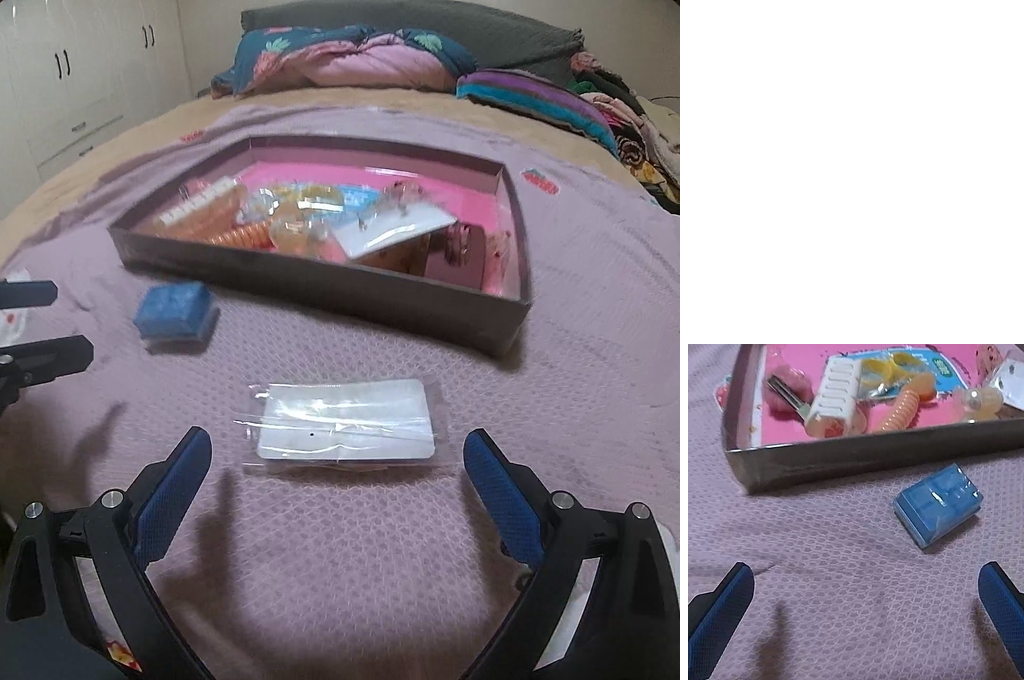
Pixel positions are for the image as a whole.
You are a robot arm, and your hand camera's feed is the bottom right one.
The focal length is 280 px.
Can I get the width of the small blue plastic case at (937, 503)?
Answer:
3.3 centimeters
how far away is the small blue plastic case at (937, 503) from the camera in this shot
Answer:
14.8 centimeters
